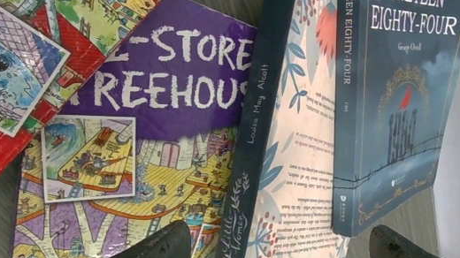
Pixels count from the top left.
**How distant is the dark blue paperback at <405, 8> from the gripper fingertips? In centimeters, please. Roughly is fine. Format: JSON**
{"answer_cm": 20}

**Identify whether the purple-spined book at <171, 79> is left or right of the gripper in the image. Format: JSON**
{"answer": "left"}

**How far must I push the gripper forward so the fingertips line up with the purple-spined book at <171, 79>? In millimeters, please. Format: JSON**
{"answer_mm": 77}

